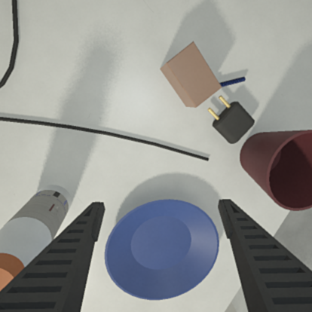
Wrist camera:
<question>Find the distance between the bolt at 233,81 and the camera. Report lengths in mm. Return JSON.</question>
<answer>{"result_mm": 246}</answer>
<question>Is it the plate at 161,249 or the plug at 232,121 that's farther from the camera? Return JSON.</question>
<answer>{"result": "plate"}</answer>
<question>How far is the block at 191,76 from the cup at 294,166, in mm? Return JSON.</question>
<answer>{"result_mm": 176}</answer>
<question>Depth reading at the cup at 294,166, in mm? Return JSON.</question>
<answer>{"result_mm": 264}</answer>
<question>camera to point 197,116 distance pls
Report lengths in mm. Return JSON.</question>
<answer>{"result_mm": 259}</answer>
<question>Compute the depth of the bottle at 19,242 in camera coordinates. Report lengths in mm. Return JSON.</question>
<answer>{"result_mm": 163}</answer>
